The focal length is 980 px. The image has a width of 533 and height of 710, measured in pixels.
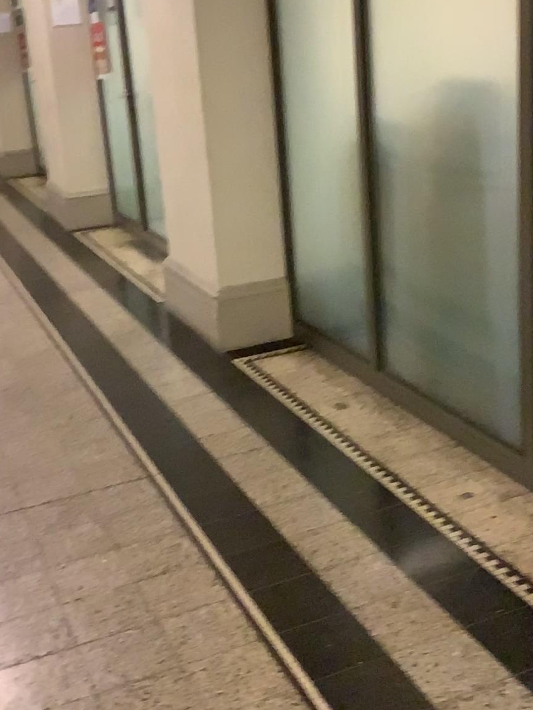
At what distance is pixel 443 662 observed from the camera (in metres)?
2.29

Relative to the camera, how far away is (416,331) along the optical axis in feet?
11.7

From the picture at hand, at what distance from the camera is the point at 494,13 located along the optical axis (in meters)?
2.70

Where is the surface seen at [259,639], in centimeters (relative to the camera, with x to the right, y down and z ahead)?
(-2, 68, 243)

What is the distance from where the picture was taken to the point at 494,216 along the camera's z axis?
2.89 m

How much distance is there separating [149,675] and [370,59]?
2201 millimetres

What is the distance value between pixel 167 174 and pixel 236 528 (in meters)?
2.13

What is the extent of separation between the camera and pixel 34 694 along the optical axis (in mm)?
2303

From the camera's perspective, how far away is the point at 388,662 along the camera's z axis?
7.57 feet

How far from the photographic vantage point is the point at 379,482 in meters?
3.16

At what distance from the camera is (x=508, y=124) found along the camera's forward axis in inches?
107

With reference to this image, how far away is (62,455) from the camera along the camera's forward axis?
3549 mm

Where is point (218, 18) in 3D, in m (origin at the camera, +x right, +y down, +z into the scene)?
(-0.21, -1.46, 4.13)

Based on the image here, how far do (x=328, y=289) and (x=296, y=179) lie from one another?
20.1 inches

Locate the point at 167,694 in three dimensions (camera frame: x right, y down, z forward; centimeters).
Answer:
(-22, 75, 227)

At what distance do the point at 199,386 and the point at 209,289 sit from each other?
0.60m

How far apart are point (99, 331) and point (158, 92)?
1233mm
